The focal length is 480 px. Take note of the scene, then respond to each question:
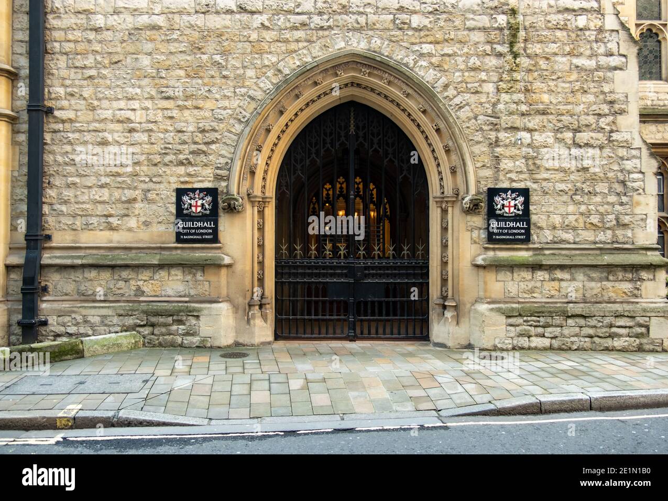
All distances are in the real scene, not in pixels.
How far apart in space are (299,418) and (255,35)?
21.5 ft

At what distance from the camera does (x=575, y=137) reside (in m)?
8.49

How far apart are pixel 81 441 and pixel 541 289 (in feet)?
23.8

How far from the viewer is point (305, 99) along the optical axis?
28.6ft

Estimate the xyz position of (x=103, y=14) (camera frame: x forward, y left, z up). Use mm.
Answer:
(8560, 4069, 4157)

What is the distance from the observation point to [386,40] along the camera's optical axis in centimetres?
852

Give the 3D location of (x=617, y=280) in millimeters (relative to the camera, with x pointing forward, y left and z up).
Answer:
(8429, -4954, -518)

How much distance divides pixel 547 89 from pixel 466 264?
3.41m

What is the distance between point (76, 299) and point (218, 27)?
5369mm

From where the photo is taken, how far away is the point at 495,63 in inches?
335

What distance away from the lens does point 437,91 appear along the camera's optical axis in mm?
8491

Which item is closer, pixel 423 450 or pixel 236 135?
pixel 423 450

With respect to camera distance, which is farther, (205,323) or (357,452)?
(205,323)

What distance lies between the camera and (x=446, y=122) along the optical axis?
28.1 ft

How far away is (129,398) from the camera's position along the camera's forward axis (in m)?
5.67

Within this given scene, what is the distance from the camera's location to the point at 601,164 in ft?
27.8

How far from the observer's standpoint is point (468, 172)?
27.8 ft

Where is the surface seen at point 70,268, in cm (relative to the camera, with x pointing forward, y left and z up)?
(848, 460, -31)

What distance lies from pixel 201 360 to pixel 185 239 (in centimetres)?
223

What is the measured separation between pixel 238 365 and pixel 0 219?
16.3 ft

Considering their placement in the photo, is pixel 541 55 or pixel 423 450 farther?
pixel 541 55
